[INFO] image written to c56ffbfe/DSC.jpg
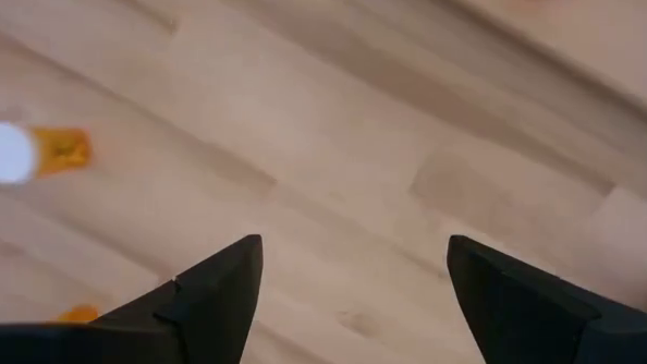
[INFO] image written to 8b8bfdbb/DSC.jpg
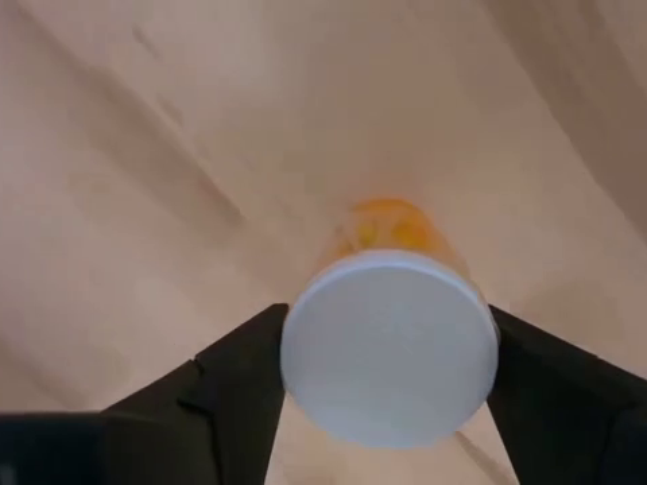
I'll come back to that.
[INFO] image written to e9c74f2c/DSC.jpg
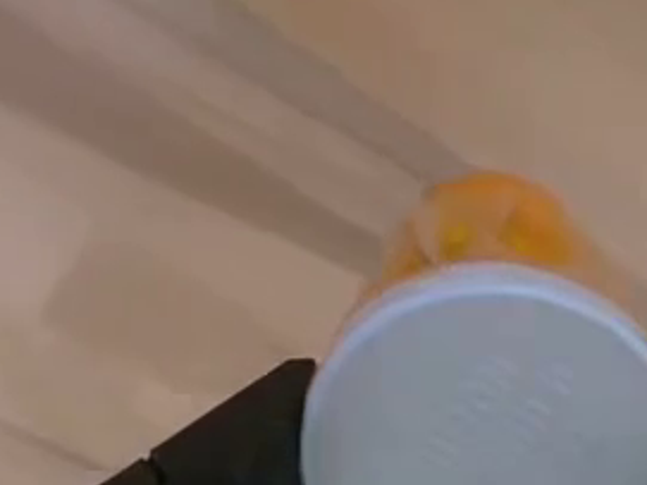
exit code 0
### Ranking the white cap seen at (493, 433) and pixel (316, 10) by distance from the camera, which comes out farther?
pixel (316, 10)

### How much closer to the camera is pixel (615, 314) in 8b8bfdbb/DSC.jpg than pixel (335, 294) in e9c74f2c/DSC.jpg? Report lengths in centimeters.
10.0cm

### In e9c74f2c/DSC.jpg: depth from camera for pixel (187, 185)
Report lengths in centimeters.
26.8cm

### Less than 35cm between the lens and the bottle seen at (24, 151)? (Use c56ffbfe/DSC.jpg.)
yes

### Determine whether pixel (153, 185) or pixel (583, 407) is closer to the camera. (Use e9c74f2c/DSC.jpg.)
pixel (583, 407)

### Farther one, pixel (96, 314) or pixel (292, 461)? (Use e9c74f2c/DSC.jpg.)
pixel (96, 314)

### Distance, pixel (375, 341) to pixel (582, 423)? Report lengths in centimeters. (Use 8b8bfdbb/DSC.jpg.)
3.8cm

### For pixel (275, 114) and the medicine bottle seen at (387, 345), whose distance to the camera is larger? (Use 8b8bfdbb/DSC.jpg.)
pixel (275, 114)

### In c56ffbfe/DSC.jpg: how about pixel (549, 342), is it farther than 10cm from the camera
no

